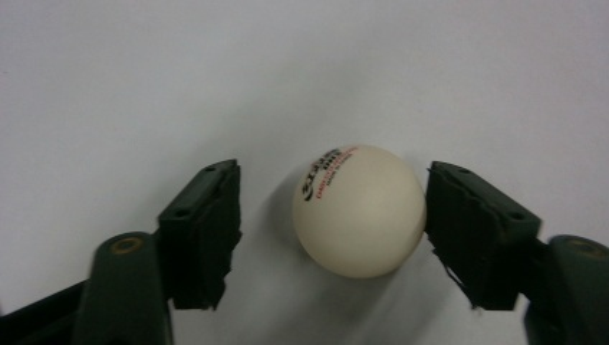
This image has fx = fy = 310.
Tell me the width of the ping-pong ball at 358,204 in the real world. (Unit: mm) 36 millimeters
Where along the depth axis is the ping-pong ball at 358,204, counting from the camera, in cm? 8.1 centimeters
